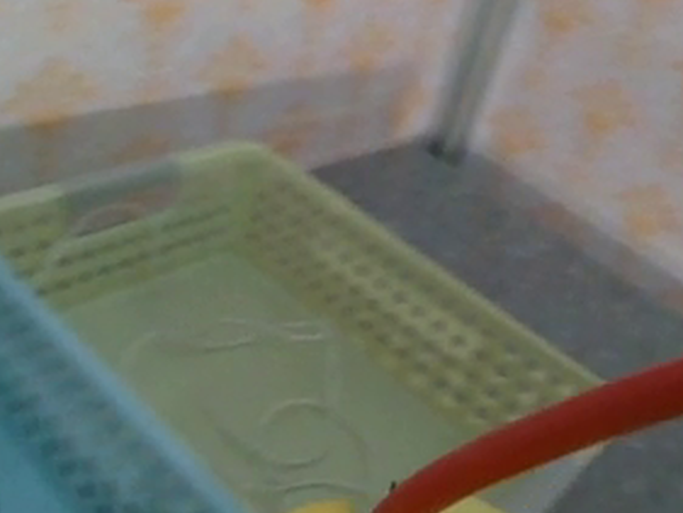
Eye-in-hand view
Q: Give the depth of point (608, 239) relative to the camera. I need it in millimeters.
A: approx. 827 millimeters
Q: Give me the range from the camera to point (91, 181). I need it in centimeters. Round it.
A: approx. 53 centimeters
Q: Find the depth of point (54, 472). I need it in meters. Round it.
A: approx. 0.45 meters
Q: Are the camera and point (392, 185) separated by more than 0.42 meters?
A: yes
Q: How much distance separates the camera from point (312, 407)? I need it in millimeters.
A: approx. 545 millimeters
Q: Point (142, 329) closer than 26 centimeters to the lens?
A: no
